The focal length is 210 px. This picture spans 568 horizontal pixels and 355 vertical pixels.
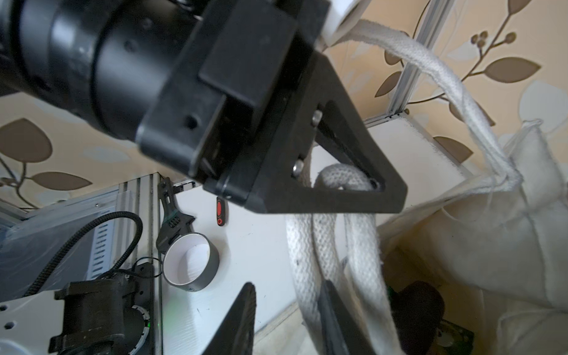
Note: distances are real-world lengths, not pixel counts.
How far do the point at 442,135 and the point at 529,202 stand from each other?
46.6 cm

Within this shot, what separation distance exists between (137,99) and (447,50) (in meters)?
0.666

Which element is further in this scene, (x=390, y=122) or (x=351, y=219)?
(x=390, y=122)

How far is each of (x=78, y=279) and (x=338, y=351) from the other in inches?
21.32

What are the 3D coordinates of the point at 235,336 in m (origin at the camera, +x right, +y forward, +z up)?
(-0.015, 0.063, -0.045)

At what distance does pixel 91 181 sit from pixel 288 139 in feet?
2.025

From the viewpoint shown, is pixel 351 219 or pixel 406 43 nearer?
pixel 351 219

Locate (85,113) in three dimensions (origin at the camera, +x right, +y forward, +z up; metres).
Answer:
(-0.068, 0.072, 0.020)

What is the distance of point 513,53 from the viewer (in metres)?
0.382

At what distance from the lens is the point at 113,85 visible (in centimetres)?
6.6

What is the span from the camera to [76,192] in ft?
1.640

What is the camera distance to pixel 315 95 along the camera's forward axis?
0.263 feet

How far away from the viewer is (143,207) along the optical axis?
48.5 centimetres

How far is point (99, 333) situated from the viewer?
0.807 ft

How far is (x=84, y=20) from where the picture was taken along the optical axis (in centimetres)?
6.2

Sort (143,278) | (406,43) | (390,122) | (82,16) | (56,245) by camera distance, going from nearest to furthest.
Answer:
1. (82,16)
2. (406,43)
3. (143,278)
4. (56,245)
5. (390,122)

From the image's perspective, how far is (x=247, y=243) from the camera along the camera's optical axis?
429mm
